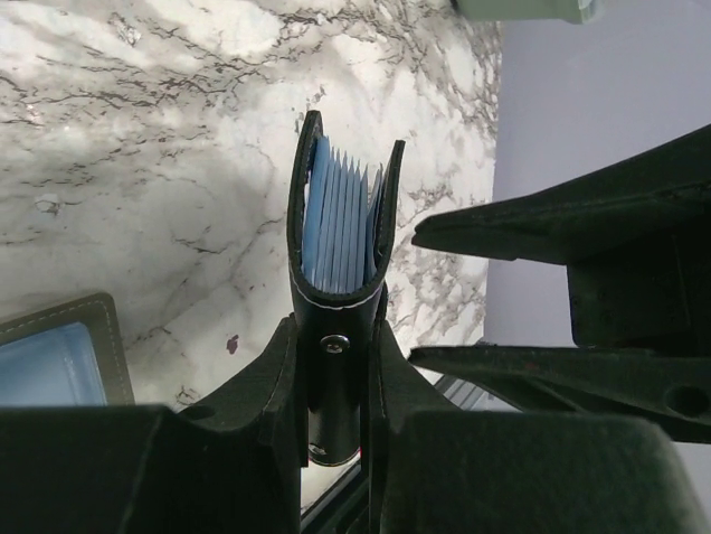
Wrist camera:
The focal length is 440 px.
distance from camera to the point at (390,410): 2.8 inches
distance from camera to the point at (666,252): 6.0 inches
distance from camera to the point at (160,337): 7.3 inches
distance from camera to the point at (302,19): 9.3 inches
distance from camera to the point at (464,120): 18.1 inches
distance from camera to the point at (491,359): 5.5 inches
